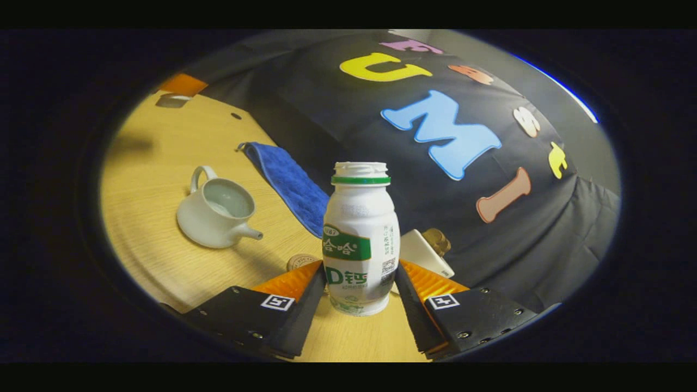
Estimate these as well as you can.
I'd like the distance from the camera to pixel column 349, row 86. Approximately 49.4 cm.
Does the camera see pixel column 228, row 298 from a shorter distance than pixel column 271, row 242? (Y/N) Y.
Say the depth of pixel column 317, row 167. Approximately 59.8 cm.
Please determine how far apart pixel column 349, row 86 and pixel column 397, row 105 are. Approximately 19.7 cm.
